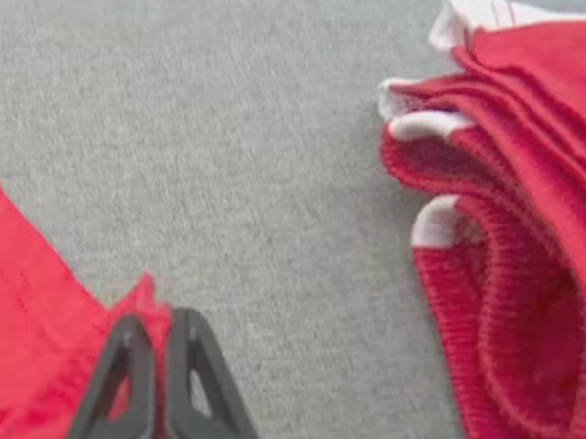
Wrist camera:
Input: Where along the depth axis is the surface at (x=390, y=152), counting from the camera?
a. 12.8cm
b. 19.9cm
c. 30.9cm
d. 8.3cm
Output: b.
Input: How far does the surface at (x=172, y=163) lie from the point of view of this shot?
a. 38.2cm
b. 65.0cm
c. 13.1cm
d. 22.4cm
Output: d.
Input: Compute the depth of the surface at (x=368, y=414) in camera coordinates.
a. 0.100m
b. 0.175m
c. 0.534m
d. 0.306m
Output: b.
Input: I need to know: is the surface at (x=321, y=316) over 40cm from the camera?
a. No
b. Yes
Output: a.
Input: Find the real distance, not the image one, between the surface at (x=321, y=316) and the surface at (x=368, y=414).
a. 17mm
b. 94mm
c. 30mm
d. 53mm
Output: c.
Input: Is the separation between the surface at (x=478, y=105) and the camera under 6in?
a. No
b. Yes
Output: a.
